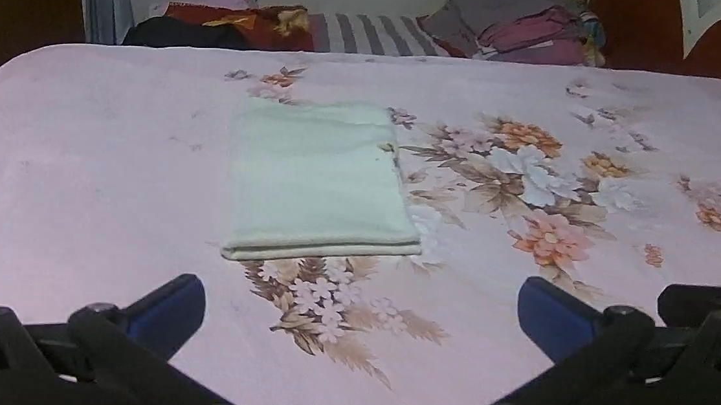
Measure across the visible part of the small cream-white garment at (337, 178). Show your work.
True span ≈ 16.8 cm
Opposite edges: (231, 178), (399, 178)
Apparent span = 399 − 231 = 168 px
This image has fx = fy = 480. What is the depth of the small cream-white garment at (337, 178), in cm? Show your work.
Depth = focal length × true span / apparent span = 480 × 16.8 / 168 = 48.0 cm
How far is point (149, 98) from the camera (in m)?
0.65
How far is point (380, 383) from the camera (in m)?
0.31
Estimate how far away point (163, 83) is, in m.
0.69
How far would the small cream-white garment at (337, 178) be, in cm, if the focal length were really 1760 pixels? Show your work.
Depth = focal length × true span / apparent span = 1760 × 16.8 / 168 = 176.0 cm
